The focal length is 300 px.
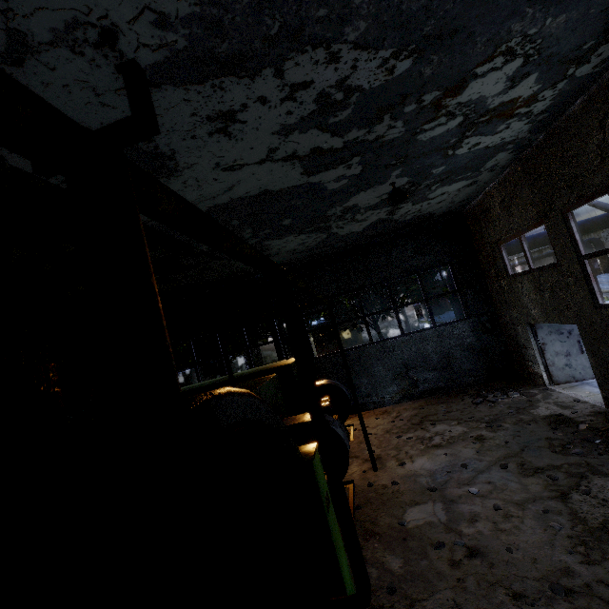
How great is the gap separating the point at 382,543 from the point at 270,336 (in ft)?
46.2

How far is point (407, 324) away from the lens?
28156mm

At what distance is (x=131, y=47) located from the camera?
112 inches

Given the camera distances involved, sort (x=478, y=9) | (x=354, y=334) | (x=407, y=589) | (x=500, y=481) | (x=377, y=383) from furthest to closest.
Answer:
(x=354, y=334) > (x=377, y=383) > (x=500, y=481) > (x=407, y=589) > (x=478, y=9)

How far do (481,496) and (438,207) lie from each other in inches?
352

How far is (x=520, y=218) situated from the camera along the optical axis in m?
8.98

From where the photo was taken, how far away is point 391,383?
497 inches

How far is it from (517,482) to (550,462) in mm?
982

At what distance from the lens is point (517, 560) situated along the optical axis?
4312 mm

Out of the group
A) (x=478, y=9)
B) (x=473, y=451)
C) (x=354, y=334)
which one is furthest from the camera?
(x=354, y=334)

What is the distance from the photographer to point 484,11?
351cm

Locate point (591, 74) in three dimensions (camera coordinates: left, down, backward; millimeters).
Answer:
(-5031, -4030, -5340)

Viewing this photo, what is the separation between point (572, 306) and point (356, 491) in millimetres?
7214

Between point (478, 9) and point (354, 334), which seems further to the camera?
point (354, 334)

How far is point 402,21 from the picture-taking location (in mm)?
3344

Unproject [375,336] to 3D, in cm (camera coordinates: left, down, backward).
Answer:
(-812, 365, -3488)

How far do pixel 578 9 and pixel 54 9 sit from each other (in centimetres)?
578

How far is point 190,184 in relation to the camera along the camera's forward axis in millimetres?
5297

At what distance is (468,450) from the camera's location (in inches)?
297

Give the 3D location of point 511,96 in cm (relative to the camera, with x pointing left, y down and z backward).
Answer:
(-362, -364, -533)

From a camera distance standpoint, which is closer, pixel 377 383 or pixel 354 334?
pixel 377 383

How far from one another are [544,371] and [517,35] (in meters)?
9.91
